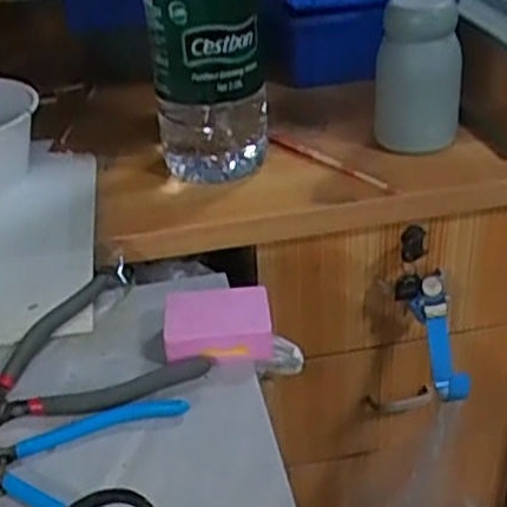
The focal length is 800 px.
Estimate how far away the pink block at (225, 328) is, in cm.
57.0
